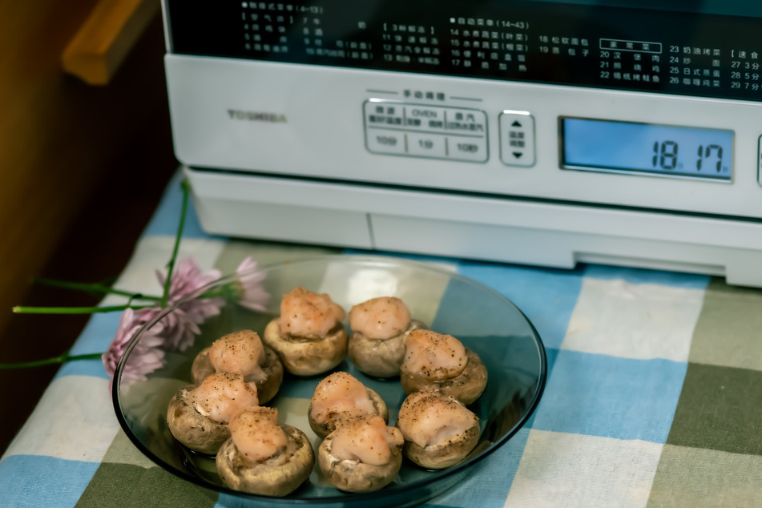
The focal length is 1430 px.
The real-world width of the brown mushroom at <264, 454> is close to 0.046 meters.
The longest measurement of the digital time display 18:17 is around 0.094 meters.
The glass plate sits 0.784 meters from the camera.
The brown mushroom at <264, 454> sits 0.697 meters from the camera.
